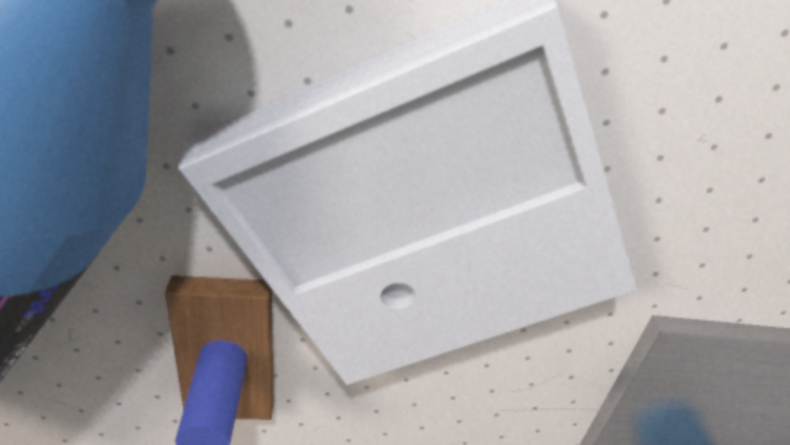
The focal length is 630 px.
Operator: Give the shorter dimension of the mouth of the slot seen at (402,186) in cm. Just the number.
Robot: 4
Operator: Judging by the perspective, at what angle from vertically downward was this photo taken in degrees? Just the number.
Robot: 36
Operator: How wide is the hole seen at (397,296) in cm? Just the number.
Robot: 1
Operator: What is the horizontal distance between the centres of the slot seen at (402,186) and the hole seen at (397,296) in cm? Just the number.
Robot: 4
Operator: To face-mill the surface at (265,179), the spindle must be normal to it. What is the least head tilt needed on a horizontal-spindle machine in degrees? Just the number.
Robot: 90
